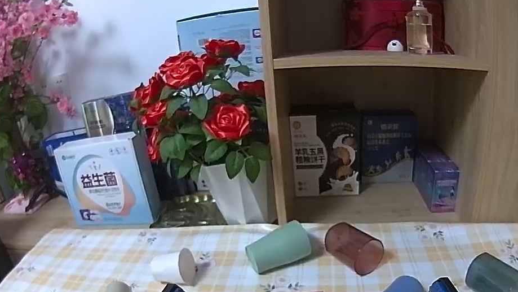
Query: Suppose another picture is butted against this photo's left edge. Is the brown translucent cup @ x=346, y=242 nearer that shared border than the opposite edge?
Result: no
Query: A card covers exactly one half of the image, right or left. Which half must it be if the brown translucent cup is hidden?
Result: right
